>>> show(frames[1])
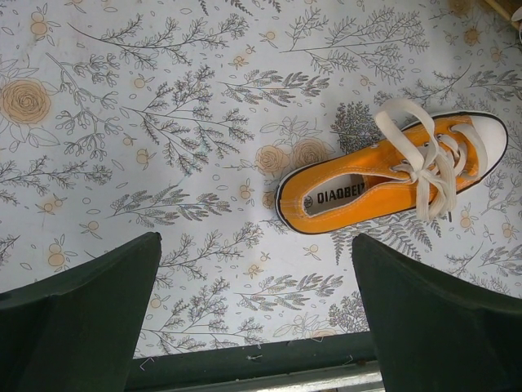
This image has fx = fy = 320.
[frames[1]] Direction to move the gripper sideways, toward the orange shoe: right.
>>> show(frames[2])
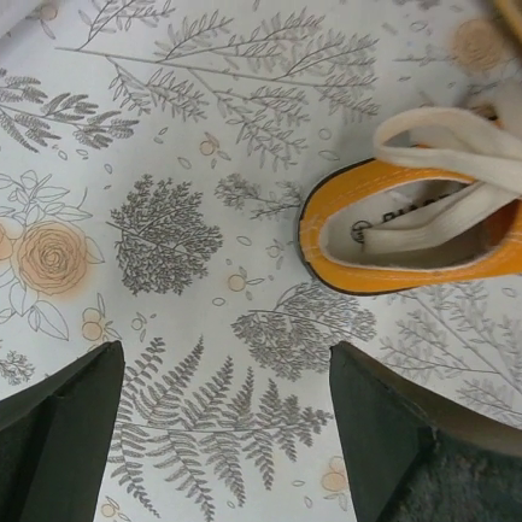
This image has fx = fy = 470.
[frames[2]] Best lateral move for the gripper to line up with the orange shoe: right.
